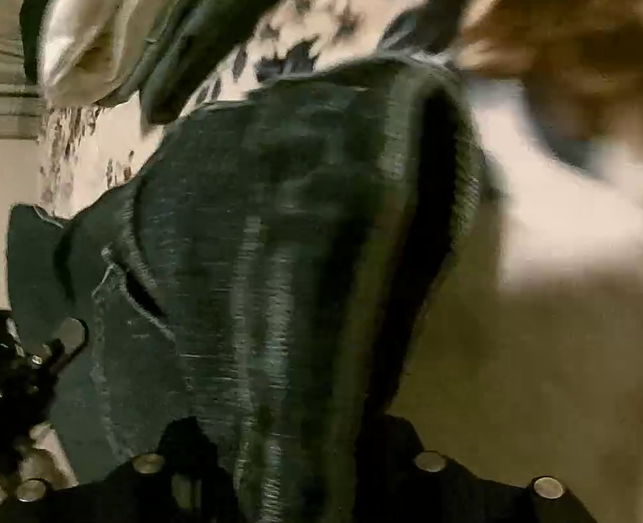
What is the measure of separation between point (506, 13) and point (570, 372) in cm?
11.4

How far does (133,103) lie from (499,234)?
35.7 cm

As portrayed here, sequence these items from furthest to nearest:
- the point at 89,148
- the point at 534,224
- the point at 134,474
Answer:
the point at 89,148, the point at 534,224, the point at 134,474

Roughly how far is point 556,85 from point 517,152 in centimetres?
2.5

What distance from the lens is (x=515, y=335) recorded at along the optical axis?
11.3 centimetres

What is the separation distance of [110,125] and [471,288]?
0.43 meters

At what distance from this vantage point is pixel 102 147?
16.72 inches

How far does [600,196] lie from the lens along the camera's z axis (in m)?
0.09

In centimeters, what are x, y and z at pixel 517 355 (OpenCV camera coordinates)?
(6.1, 2.8, 11.2)

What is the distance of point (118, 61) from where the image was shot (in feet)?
0.74

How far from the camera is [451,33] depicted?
0.12m

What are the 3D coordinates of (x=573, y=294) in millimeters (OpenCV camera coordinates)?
(73, 9, 99)

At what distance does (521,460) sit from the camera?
0.360 feet

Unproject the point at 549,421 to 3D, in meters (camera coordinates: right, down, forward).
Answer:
(0.072, 0.048, 0.104)

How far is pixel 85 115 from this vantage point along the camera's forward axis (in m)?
0.52

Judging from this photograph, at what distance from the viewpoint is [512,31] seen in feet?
0.34

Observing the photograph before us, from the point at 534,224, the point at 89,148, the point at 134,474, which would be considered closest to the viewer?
the point at 134,474

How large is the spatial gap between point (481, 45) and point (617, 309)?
91 mm

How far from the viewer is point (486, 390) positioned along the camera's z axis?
120 millimetres

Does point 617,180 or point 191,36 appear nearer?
point 617,180

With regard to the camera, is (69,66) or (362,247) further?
(69,66)

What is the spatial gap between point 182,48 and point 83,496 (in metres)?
0.25
